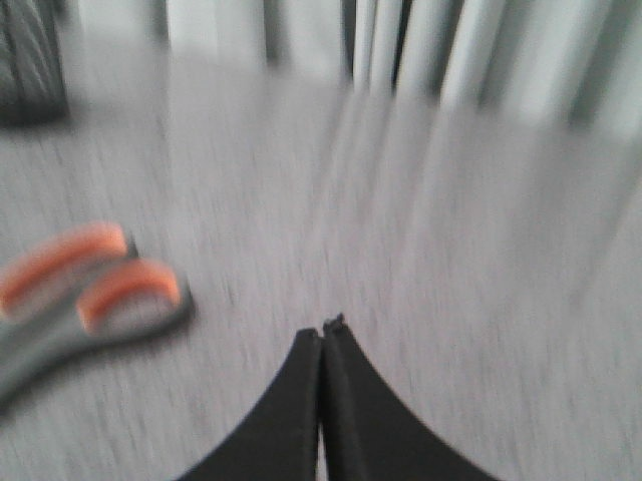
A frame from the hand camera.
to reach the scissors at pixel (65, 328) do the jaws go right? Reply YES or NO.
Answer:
NO
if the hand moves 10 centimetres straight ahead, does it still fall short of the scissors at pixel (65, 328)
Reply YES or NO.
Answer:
NO
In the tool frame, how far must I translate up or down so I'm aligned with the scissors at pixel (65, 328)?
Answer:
down: 3.4 centimetres
